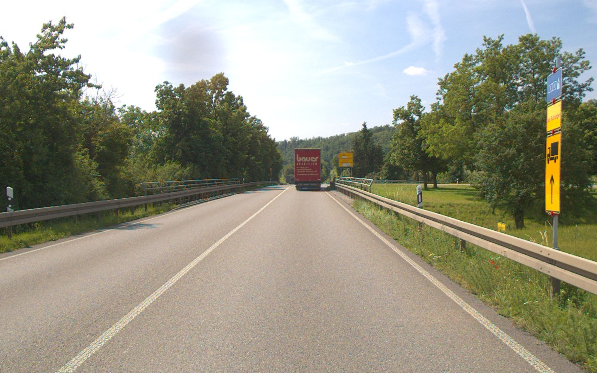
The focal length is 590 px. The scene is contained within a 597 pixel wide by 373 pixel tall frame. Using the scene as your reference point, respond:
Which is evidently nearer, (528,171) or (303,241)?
(303,241)

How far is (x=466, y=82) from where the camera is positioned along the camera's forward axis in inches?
2376

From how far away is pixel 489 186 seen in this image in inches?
1398

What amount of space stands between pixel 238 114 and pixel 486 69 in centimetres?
3274

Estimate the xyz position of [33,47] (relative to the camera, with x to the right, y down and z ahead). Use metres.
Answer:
(-9.36, -4.67, 20.64)

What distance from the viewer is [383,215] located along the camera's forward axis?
19995mm

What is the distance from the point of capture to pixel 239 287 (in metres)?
8.13

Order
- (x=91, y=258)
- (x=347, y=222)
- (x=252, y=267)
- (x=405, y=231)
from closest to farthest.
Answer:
(x=252, y=267)
(x=91, y=258)
(x=405, y=231)
(x=347, y=222)

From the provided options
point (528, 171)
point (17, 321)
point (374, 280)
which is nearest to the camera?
point (17, 321)

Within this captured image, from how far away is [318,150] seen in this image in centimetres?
5603

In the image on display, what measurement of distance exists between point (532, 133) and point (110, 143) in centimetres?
2407

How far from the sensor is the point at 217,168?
203 feet

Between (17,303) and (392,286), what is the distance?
482cm

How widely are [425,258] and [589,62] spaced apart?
187 ft

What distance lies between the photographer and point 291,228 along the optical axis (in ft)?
56.8

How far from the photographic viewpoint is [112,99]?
29.1 m

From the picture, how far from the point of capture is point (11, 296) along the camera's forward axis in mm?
7649

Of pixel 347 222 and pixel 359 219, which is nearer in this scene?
pixel 347 222

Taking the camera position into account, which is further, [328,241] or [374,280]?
[328,241]

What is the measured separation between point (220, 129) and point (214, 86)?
21.9ft

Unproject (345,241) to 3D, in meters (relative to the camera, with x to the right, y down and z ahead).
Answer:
(1.09, 1.23, 13.75)

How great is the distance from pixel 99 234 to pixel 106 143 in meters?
13.9

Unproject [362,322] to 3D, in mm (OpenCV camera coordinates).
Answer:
(668, 1352, 6161)
